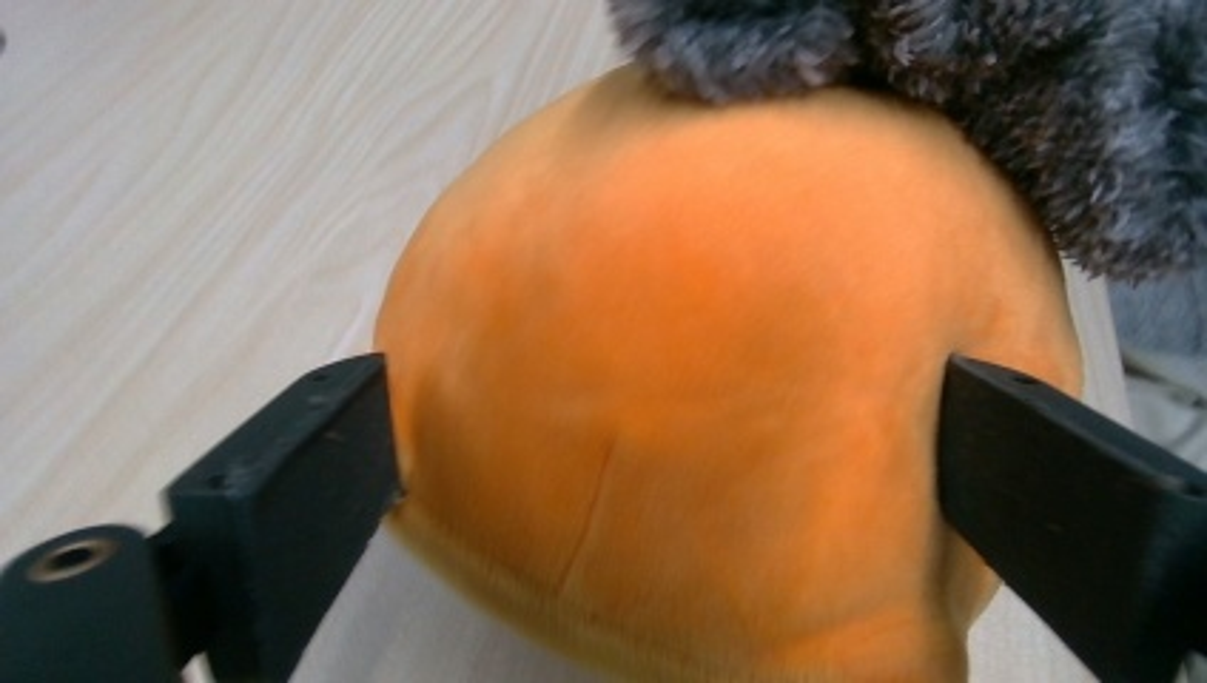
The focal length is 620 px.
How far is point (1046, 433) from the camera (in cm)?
6.9
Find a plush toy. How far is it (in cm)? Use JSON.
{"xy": [707, 268], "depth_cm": 8.3}
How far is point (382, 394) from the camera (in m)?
0.093
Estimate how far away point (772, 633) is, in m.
0.082
